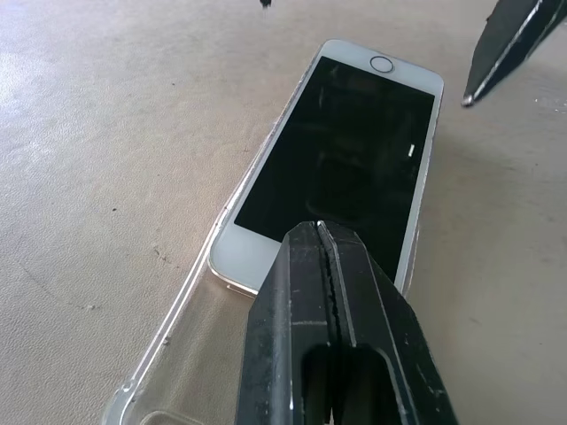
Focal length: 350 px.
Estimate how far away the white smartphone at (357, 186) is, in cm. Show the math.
True size ≈ 6.0 cm
Edges: (260, 154), (419, 207)
Apparent size = √((419 - 260)² + (207 - 154)²) = 168 px
Depth = focal length × true size / apparent size = 350 × 6.0 / 168 = 12.5 cm
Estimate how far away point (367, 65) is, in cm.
15.3
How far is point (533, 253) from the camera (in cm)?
12.8
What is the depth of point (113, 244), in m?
0.105
